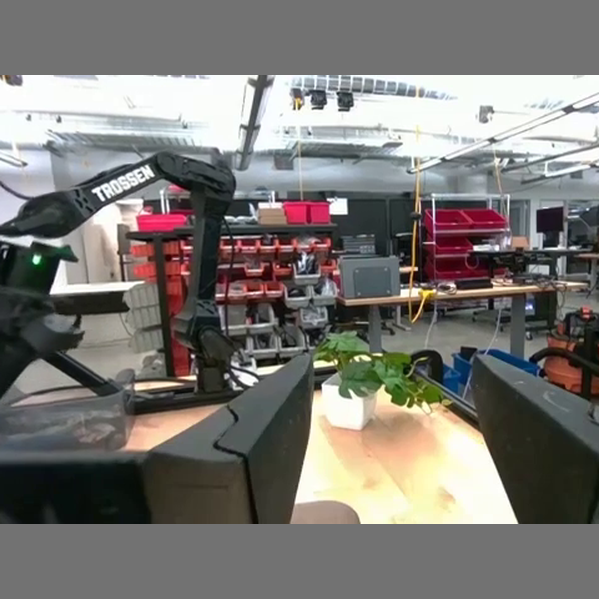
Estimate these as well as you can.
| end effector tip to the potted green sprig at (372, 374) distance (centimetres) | 42 |
